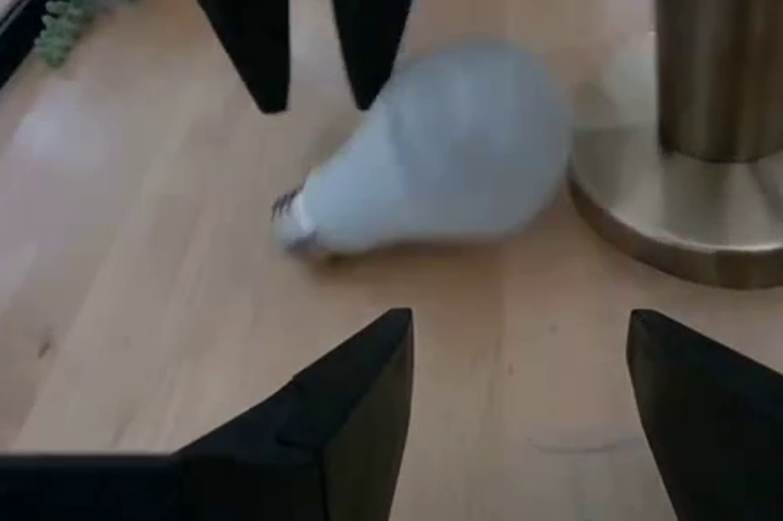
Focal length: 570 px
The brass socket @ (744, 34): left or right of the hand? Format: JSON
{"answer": "right"}
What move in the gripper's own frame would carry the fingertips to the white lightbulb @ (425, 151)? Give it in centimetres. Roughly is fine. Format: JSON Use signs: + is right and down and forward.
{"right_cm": -2, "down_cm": -2, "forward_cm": 6}
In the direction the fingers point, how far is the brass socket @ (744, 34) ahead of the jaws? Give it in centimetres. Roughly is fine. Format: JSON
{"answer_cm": 4}
